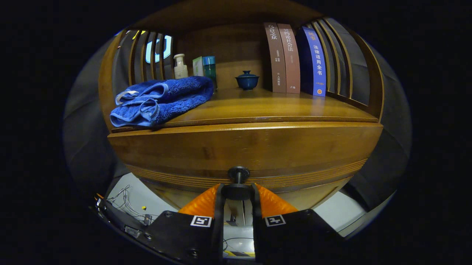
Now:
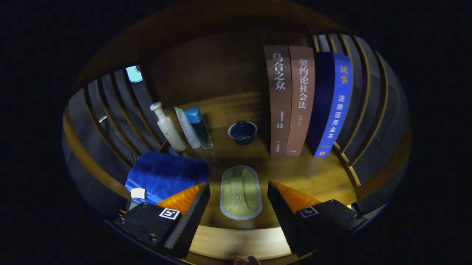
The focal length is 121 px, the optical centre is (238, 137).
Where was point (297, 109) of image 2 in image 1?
[287, 51]
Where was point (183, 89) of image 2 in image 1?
[201, 55]
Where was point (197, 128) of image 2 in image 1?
[208, 70]
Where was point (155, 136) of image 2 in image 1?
hidden
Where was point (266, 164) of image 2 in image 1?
[270, 96]
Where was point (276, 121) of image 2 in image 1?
[274, 57]
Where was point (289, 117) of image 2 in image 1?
[283, 56]
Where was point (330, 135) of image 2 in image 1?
[319, 72]
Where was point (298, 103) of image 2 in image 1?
[287, 48]
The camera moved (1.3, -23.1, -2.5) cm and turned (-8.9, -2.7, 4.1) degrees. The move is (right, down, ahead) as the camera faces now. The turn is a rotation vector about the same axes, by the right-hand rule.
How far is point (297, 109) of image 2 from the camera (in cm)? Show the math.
In image 1: (287, 51)
Lens distortion: too large to triangulate
Depth by eye ≈ 18.3 cm
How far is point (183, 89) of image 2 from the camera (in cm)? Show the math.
In image 1: (201, 55)
Lens distortion: too large to triangulate
Depth by eye ≈ 31.7 cm
